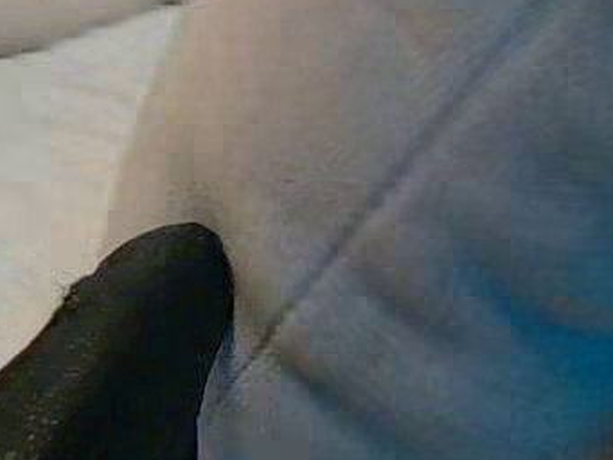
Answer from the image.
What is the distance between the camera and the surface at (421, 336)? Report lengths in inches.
3.2 in
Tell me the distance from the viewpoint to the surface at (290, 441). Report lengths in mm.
98 mm
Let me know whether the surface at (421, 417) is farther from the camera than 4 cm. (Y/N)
Y
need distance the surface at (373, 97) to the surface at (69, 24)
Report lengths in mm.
989 mm
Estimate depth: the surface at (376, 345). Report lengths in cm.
8.5 cm
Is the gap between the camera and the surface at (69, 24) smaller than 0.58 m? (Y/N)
N
